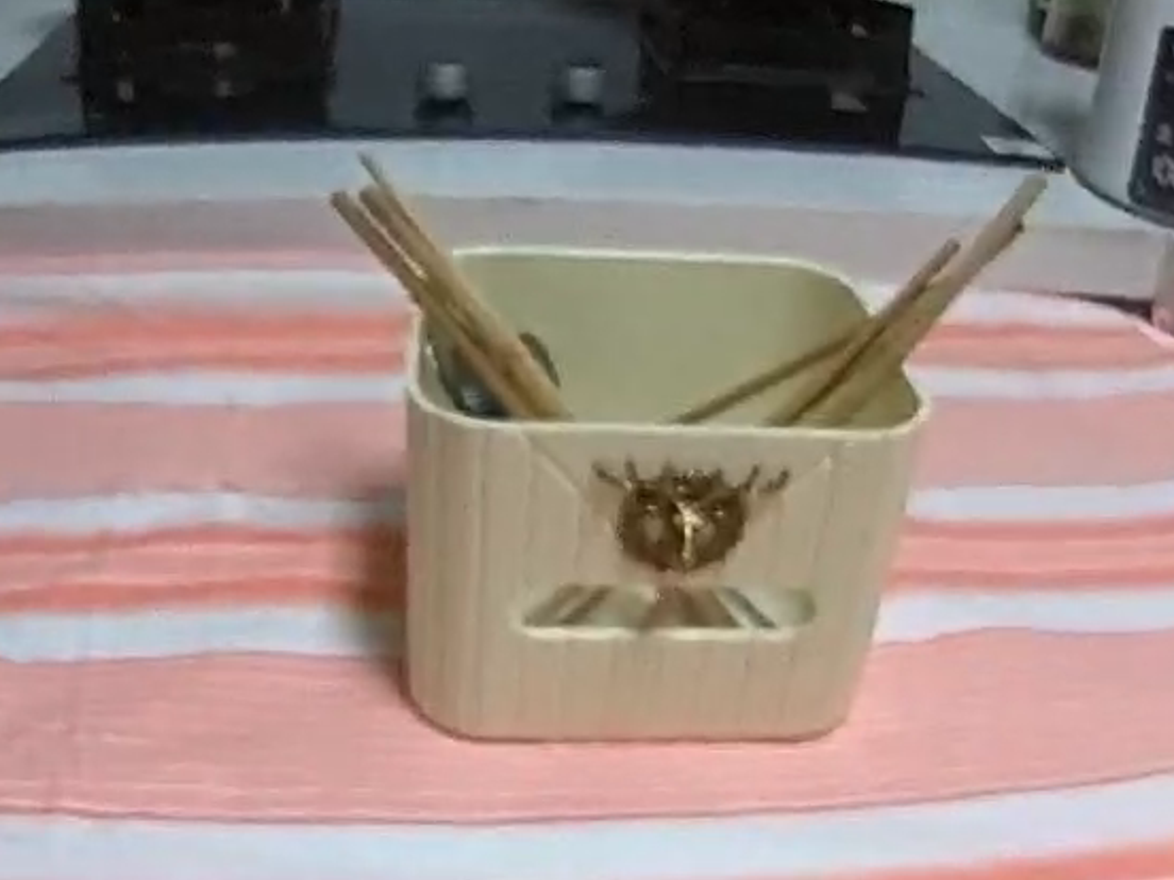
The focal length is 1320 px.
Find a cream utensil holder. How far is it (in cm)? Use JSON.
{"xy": [613, 572], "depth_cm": 39.9}
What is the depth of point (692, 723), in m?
0.434
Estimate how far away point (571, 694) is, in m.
0.428
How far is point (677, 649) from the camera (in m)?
0.417
